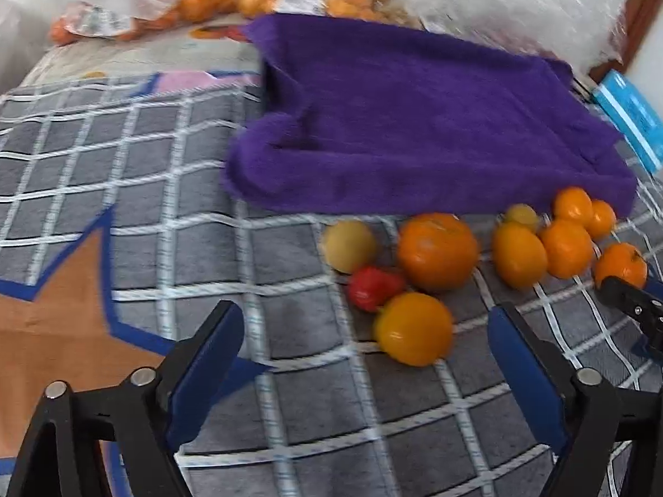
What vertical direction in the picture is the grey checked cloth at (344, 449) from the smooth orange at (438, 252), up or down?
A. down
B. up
A

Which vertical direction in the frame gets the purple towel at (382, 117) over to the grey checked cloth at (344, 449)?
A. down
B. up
A

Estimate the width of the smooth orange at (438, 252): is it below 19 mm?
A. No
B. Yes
A

